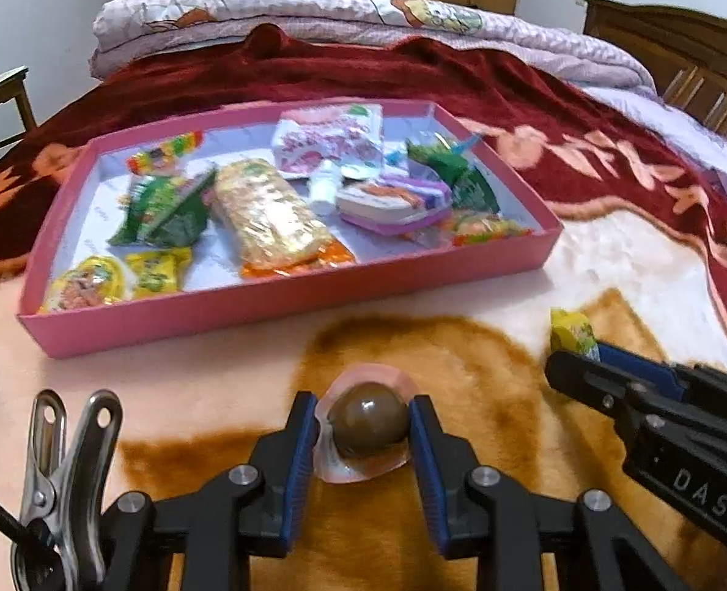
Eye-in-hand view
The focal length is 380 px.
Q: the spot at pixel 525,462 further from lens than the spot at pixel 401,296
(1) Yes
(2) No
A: (2)
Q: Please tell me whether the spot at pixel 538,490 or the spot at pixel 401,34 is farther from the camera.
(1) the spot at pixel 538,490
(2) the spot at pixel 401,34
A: (2)
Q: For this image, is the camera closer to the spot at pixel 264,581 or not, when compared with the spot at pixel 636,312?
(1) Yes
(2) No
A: (1)
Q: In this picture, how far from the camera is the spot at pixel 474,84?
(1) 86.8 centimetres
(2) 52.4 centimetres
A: (2)
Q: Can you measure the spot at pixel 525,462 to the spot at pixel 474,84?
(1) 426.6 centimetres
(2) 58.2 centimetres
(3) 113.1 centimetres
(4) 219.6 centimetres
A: (2)
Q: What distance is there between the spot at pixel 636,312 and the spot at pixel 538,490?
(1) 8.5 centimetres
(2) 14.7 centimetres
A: (2)
